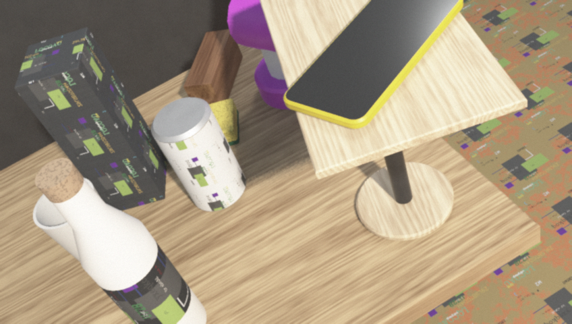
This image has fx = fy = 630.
**Question:** Are the camera and the block seen at (x=214, y=67) separated by more than 120 cm?
**Answer:** Nope.

**Question:** What's the camera's distance to the bottle seen at (x=119, y=252)? Use a full sentence.
**Answer:** Seen from the camera, the bottle seen at (x=119, y=252) lies at a depth of 50.2 cm.

**Question:** From the camera's point of view, is the spot at pixel (x=473, y=109) more than 17 cm away?
**Answer:** Yep.

**Question:** Work out how far the spot at pixel (x=139, y=165) is from the camera's viewpoint. Use a full sentence.
**Answer:** From the viewpoint of this photo, the spot at pixel (x=139, y=165) is 70.6 cm away.

**Question:** Can you estimate how far the box seen at (x=93, y=119) is from the spot at pixel (x=15, y=139)? Use a full sentence.
**Answer:** The vector from the spot at pixel (x=15, y=139) to the box seen at (x=93, y=119) has a length of 57.2 cm.

**Question:** Depth check: is the box seen at (x=93, y=119) in front of the spot at pixel (x=15, y=139) from the camera's point of view?
**Answer:** Yep.

